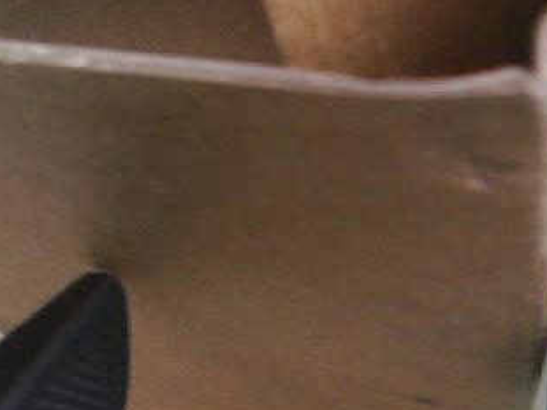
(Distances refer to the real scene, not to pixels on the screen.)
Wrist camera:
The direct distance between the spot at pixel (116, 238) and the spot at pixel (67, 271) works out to 2.5 cm.
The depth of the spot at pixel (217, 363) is 16.8 cm.
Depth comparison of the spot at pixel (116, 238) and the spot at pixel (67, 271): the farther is the spot at pixel (67, 271).
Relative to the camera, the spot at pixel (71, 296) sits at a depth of 11.2 cm.
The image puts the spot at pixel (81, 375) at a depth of 10.7 cm.
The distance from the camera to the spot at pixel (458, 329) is 11.6 cm.
